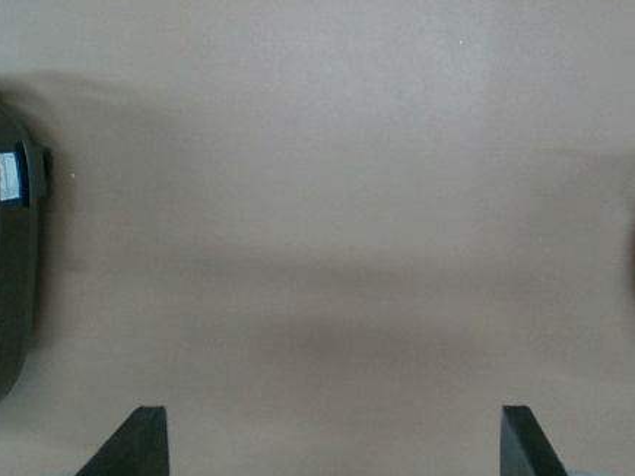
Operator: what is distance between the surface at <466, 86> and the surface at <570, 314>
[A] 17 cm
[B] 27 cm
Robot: B
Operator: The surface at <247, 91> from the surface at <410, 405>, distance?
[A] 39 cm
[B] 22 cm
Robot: A
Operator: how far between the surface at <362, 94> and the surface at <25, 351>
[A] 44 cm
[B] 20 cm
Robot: A
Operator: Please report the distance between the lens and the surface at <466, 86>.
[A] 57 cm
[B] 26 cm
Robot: A
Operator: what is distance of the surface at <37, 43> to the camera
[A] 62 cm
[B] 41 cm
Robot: A
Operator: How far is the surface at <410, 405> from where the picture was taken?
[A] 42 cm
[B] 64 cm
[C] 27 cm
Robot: B
